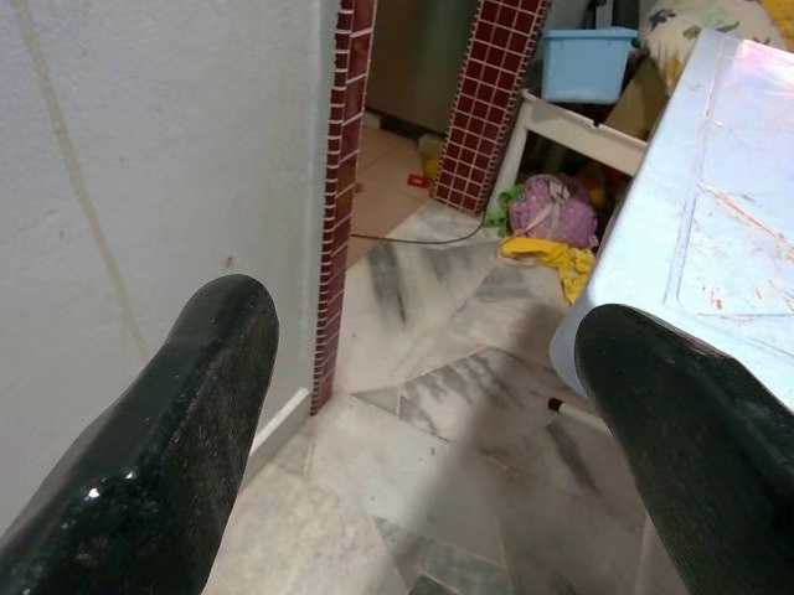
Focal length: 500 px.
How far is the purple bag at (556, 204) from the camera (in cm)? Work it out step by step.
Actual span ≈ 20.0 cm
Endpoints: (550, 240), (562, 175)
Span in pixels = √((562 - 550)² + (240 - 175)²) = 66 px
Depth = focal length · actual span / span in pixels = 500 · 20.0 / 66 = 151.5 cm
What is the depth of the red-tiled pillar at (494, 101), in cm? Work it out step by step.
Actual span ≈ 17.1 cm
Endpoints: (458, 90), (516, 108)
Span in pixels = √((516 - 458)² + (108 - 90)²) = 61 px
Depth = focal length · actual span / span in pixels = 500 · 17.1 / 61 = 140.2 cm
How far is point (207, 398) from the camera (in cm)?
6.6
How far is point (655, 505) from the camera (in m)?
0.080
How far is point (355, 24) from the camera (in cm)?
53.6
